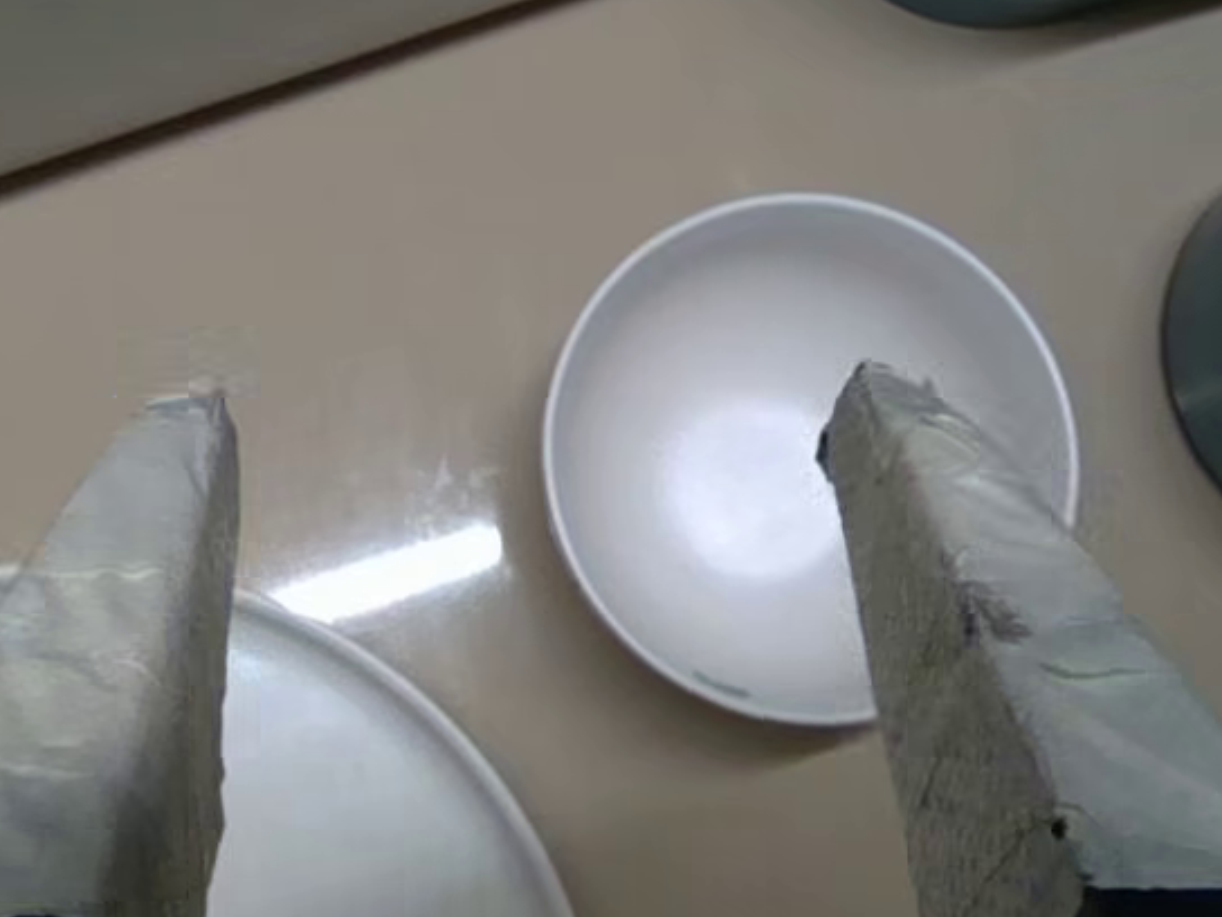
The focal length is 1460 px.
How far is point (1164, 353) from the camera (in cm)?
40.6
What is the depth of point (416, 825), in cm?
38.6
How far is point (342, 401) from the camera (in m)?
0.411
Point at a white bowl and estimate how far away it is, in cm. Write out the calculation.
Location: (789, 288)
Endpoints: (611, 627), (976, 261)
Span in the image = √((976 − 611)² + (627 − 261)²) = 517 px
True span ≈ 13.2 cm
Depth = focal length × true span ÷ span in the image = 1460 × 13.2 ÷ 517 = 37.3 cm
